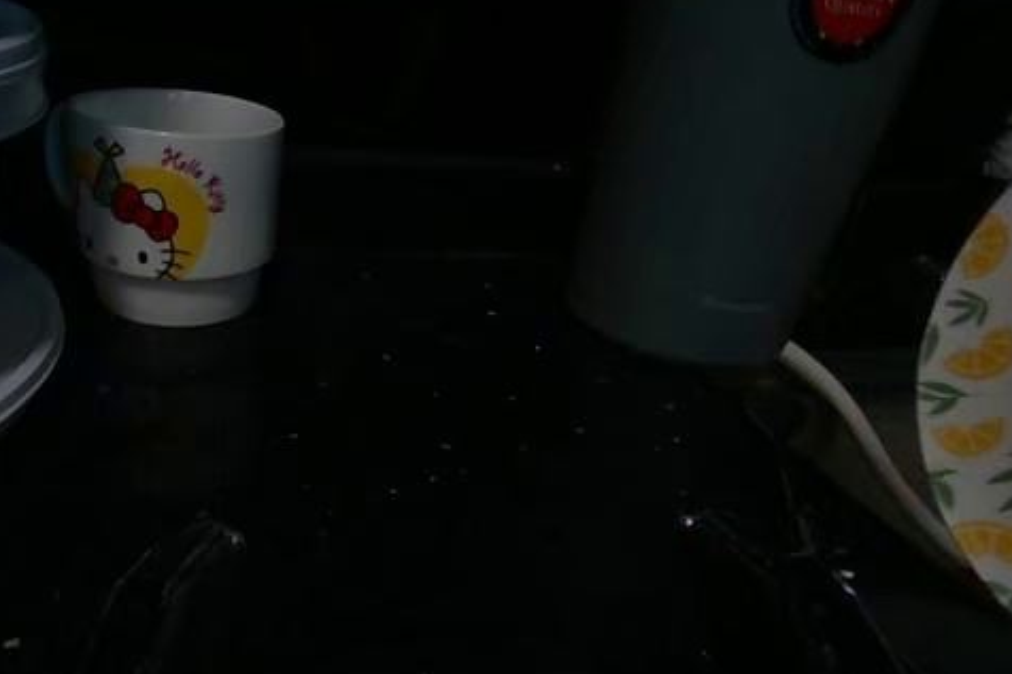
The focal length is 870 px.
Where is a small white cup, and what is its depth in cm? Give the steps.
Position in the image: (166, 175)
Edges: (66, 207), (275, 207)
Apparent size = 275 − 66 = 209 px
Real size ≈ 8.1 cm
Depth = focal length × real size / apparent size = 870 × 8.1 / 209 = 33.7 cm
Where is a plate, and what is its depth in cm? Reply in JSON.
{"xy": [998, 392], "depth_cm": 27.8}
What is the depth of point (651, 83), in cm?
35.9
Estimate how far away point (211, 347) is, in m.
0.348
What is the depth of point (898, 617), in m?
0.260
